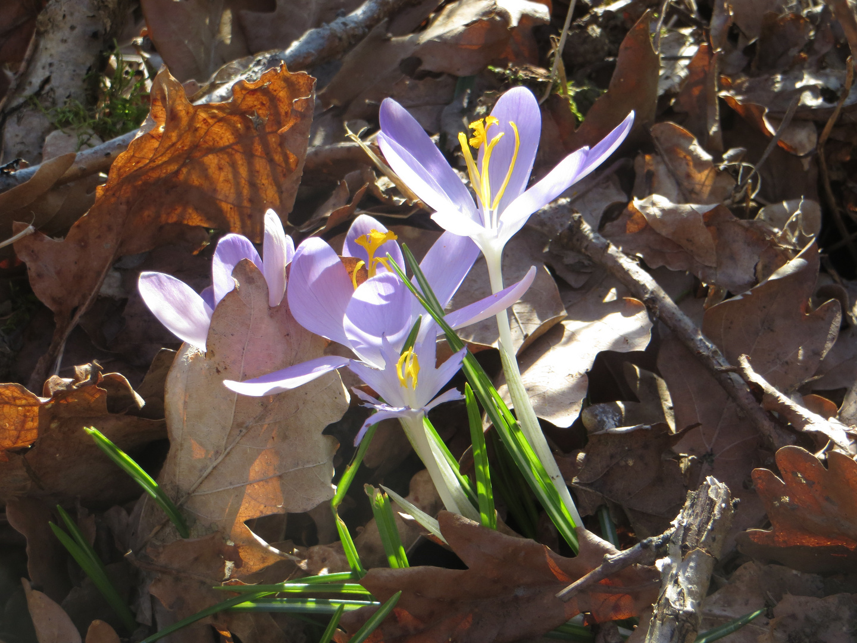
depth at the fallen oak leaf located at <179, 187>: 9.4 inches.
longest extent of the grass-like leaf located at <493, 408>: 3.0 inches.
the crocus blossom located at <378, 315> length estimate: 2.6 inches.
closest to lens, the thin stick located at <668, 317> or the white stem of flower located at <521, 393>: The white stem of flower.
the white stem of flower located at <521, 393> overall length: 2.5 inches.
